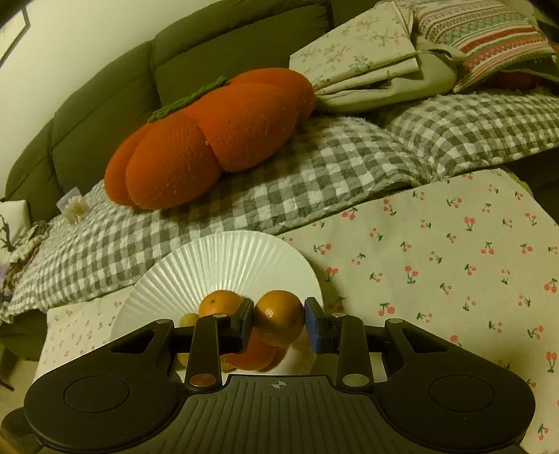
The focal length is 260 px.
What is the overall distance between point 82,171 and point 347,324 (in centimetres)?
104.0

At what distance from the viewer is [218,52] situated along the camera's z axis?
0.59 m

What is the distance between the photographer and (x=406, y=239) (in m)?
0.23

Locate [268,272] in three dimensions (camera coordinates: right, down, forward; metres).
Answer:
(-0.010, 0.027, 0.228)

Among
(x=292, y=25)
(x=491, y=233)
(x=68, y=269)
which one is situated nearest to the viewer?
(x=491, y=233)

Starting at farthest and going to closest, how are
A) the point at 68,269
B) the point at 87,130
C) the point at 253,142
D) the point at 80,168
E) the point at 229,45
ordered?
the point at 80,168 → the point at 87,130 → the point at 229,45 → the point at 68,269 → the point at 253,142

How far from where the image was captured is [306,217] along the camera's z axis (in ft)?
0.90

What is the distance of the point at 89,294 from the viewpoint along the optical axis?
1.101 ft

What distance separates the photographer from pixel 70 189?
77.6 cm

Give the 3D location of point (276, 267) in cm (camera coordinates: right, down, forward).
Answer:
(-0.4, 2.2, 22.5)

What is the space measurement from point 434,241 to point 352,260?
8.2cm

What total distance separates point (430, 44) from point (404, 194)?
1.081ft

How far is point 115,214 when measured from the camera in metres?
0.38

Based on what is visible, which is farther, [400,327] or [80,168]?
[80,168]

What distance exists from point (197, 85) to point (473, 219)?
751 mm

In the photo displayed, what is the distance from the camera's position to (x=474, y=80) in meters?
0.28

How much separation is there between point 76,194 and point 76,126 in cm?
45.7

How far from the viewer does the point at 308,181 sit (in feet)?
0.95

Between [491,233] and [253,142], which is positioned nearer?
[491,233]

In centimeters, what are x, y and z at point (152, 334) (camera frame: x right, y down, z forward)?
(-4.4, 3.2, 7.9)

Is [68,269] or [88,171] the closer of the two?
[68,269]

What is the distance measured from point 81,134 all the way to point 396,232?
102.1 centimetres

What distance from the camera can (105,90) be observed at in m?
0.64
